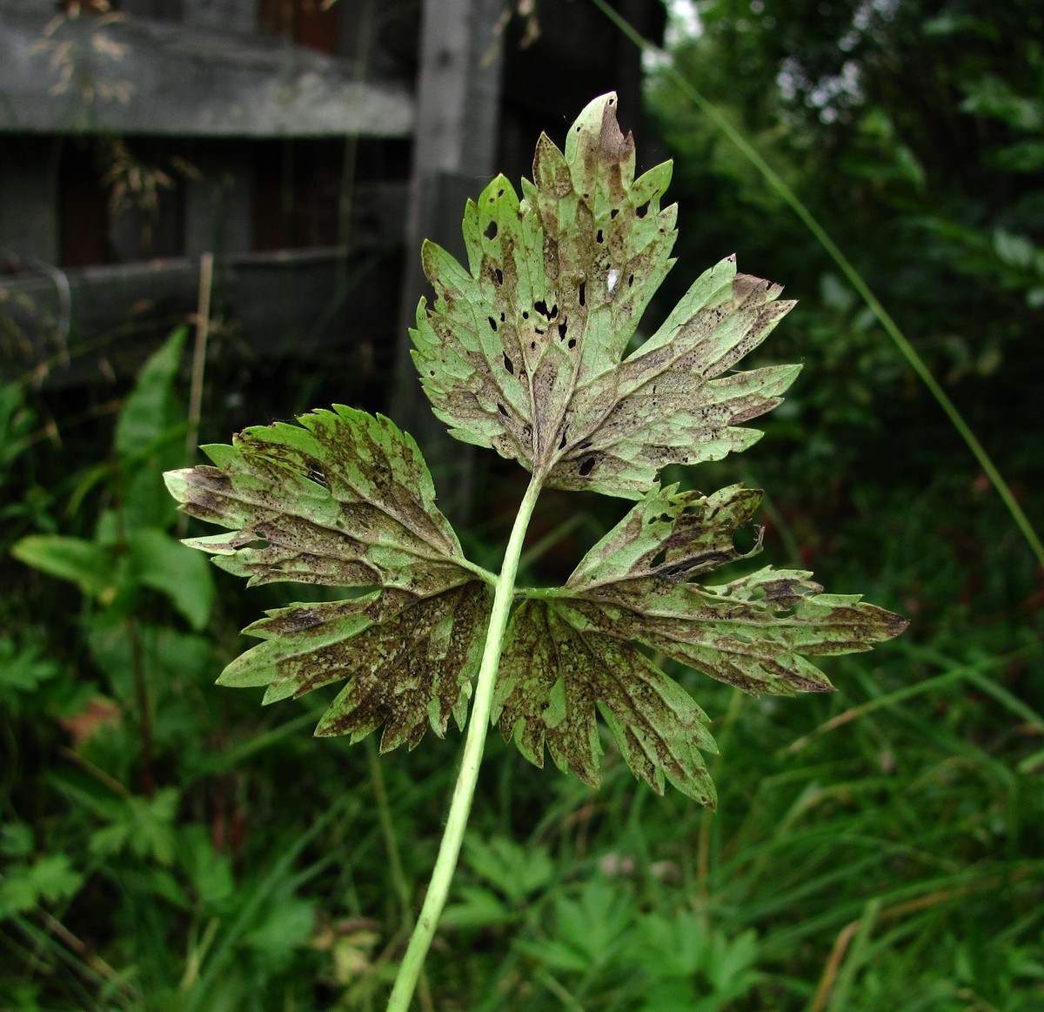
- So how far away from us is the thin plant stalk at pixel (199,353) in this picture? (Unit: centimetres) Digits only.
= 61.2
